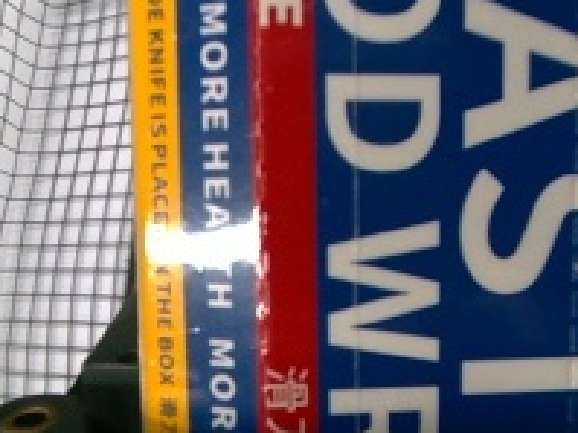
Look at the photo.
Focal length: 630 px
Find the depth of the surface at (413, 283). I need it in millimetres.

65

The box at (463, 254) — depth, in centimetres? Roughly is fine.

6

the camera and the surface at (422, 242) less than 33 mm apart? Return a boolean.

False

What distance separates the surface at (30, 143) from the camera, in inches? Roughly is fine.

14

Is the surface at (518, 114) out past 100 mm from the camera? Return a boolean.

False

